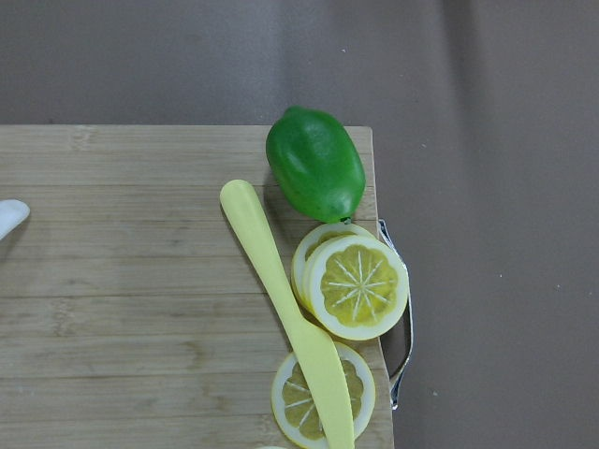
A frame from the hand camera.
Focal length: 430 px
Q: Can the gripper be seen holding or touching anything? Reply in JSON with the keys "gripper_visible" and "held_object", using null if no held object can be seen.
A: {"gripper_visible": false, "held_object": null}
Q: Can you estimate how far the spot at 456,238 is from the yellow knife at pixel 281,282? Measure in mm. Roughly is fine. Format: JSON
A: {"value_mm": 125}
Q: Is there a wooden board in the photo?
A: Yes, there is.
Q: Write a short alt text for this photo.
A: A green fruit, lemon slices and a yellow knife lie on a wooden board with a metal handle.
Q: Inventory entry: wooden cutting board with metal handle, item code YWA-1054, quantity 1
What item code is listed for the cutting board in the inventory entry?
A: YWA-1054
